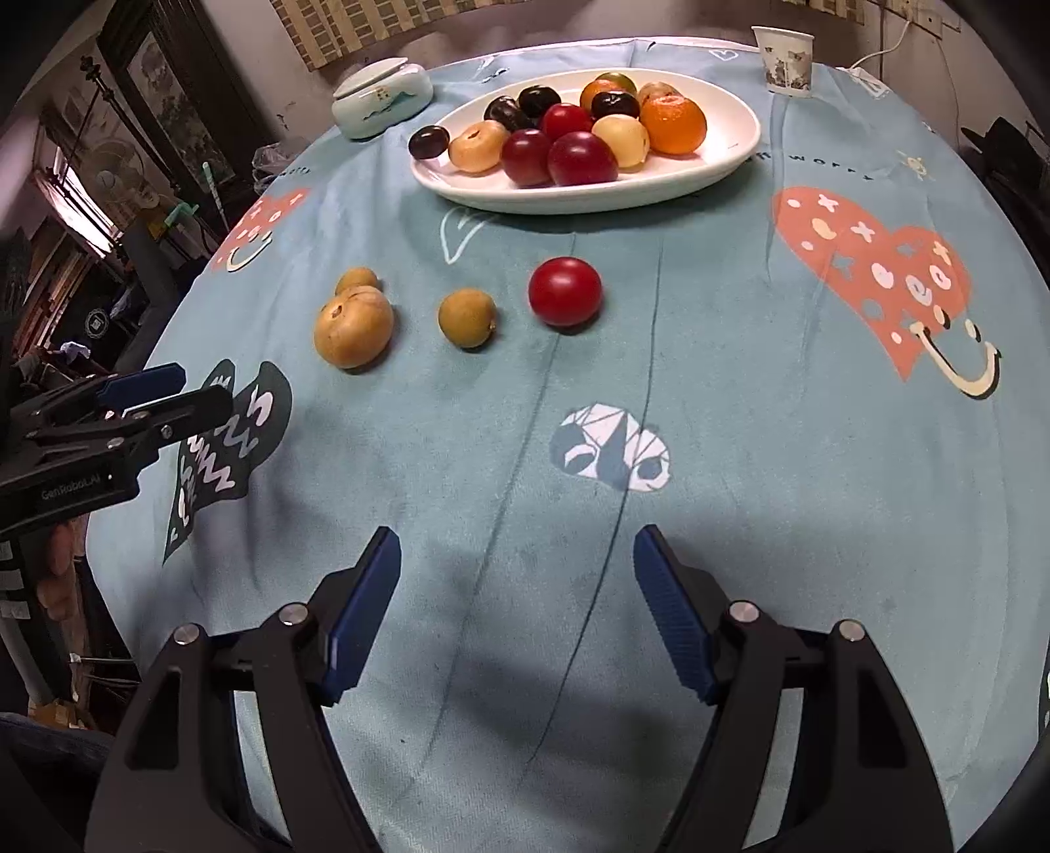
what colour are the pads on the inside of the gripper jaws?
dark blue

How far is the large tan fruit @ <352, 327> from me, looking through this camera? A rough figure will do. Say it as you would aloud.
Eighteen centimetres.

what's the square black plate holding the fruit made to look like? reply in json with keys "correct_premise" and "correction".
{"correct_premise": false, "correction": "the plate holding the fruit is white and oval, not square and black"}

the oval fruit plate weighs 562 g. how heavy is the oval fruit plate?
562 g

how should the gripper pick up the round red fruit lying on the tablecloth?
close the jaws gently around its sides so it doesn't get squashed or roll away.

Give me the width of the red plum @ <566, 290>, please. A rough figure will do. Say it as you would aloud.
Three centimetres.

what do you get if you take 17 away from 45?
taking 17 away from 45 leaves 28.

